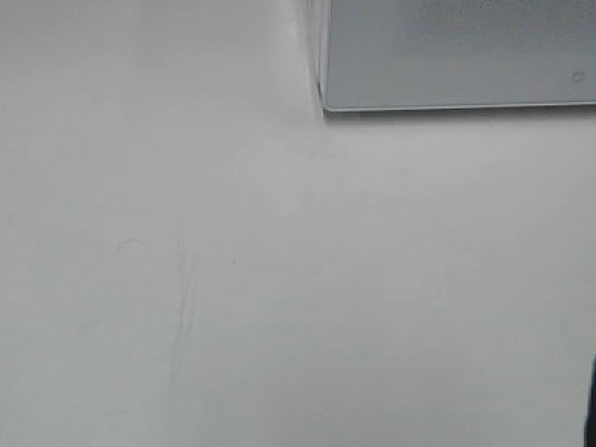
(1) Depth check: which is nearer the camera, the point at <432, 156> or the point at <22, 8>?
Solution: In the comparison between the point at <432, 156> and the point at <22, 8>, the closer to the camera is the point at <432, 156>.
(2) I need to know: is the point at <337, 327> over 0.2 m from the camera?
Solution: Yes
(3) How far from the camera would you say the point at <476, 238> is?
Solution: Seen from the camera, the point at <476, 238> lies at a depth of 0.480 m.
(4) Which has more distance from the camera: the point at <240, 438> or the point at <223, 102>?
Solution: Comparing the point at <240, 438> and the point at <223, 102>, the more distant object is the point at <223, 102>.
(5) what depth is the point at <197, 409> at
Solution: The point at <197, 409> appears at a camera distance of 0.401 m.
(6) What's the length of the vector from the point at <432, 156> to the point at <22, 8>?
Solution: The segment joining the point at <432, 156> and the point at <22, 8> has a length of 0.377 m.
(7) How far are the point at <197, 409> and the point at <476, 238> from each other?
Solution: Measured in 3D, the distance from the point at <197, 409> to the point at <476, 238> is 0.206 m.
